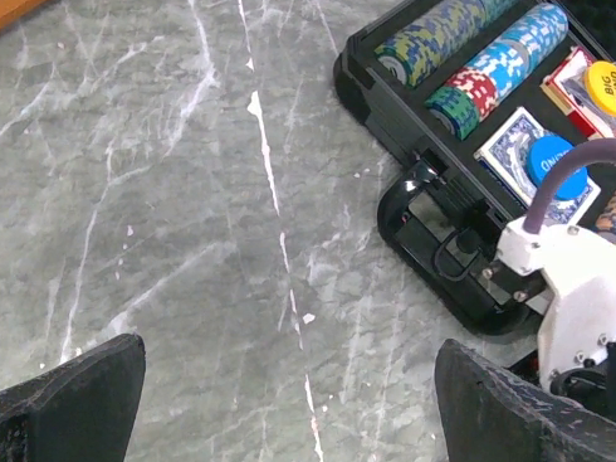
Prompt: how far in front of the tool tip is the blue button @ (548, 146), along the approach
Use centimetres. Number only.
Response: 24.1

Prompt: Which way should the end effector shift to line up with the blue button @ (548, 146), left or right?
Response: right

